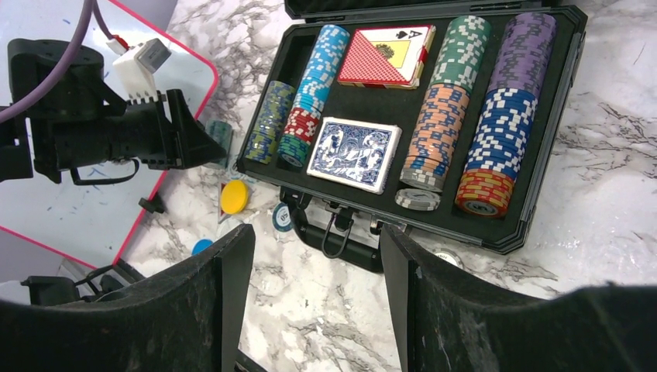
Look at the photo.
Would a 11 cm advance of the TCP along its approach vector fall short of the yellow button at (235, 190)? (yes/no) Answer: Yes
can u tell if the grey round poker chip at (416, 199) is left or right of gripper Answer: Right
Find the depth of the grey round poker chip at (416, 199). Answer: Approx. 29 cm
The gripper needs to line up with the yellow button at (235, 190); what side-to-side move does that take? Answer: 13 cm left
